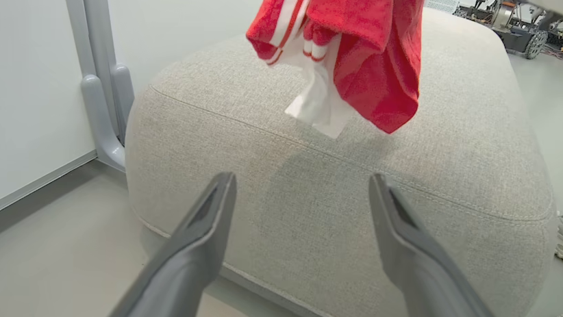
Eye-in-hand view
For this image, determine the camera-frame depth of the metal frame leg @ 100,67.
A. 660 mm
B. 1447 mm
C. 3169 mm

A.

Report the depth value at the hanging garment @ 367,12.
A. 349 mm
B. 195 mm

B.

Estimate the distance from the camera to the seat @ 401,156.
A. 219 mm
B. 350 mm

B.

